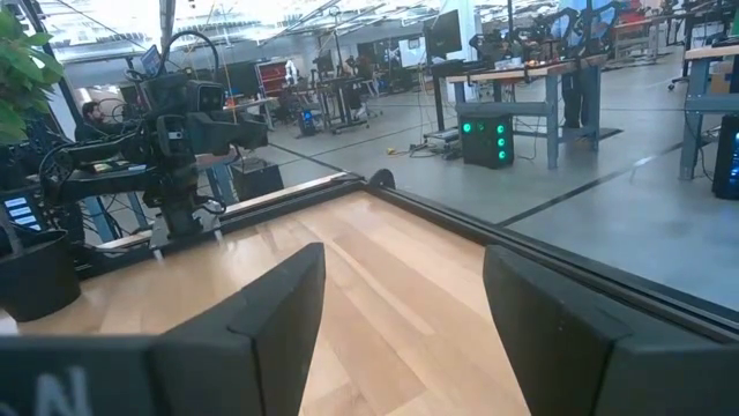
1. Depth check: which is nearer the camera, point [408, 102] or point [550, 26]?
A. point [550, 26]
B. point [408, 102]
A
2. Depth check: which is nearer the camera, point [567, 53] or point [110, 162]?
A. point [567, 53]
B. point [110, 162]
B
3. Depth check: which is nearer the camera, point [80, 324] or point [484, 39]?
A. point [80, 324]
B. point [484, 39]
A
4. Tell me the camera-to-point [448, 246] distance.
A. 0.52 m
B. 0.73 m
A
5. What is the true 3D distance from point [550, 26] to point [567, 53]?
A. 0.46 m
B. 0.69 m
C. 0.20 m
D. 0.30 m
D
